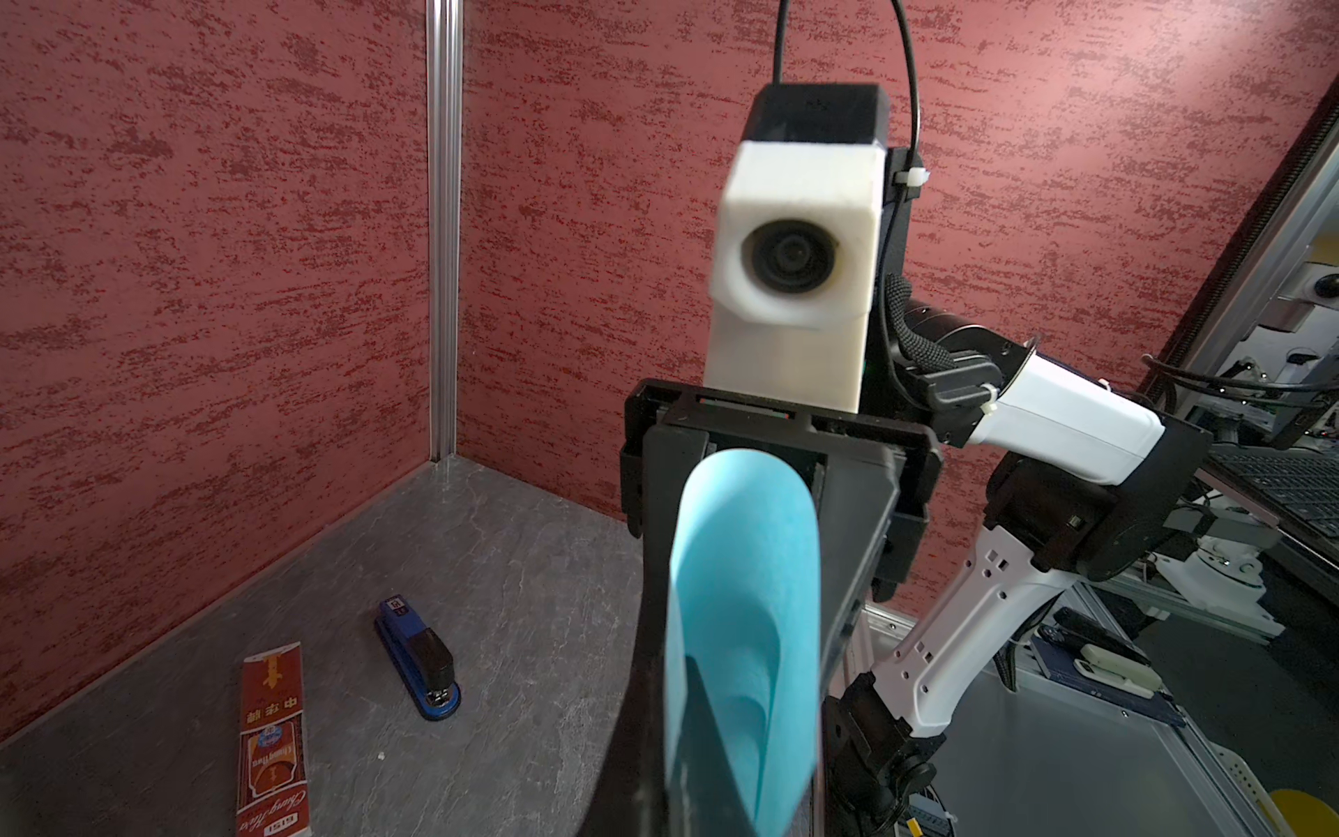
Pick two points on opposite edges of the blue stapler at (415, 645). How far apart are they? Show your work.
Actual size ~ 15.0 cm
Edge pixels: (390, 597), (451, 713)
Apparent size = sqrt((451 - 390)**2 + (713 - 597)**2) = 131 px
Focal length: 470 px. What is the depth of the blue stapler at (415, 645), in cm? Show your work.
Depth = focal length * actual size / apparent size = 470 * 15.0 / 131 = 53.8 cm
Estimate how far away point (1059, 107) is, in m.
0.530
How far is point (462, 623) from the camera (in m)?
0.608
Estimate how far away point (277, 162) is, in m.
0.513
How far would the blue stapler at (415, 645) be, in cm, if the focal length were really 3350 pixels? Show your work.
Depth = focal length * actual size / apparent size = 3350 * 15.0 / 131 = 383.6 cm
